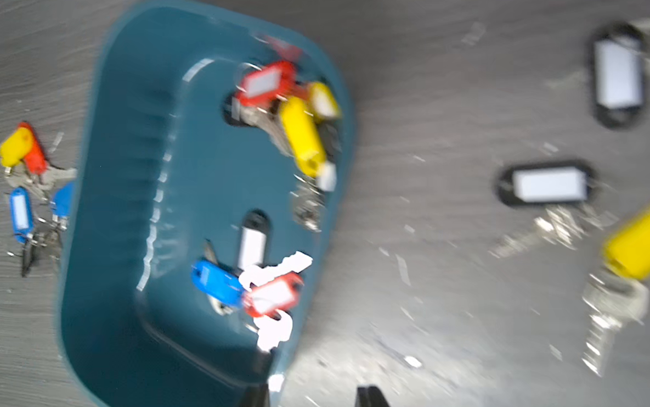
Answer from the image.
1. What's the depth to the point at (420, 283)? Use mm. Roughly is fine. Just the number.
236
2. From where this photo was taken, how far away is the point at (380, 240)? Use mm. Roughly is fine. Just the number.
241
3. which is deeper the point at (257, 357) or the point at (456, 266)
point at (257, 357)
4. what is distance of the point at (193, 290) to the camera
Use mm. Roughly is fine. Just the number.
289
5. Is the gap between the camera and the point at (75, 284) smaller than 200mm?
no
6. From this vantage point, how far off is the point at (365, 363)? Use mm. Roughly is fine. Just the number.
256
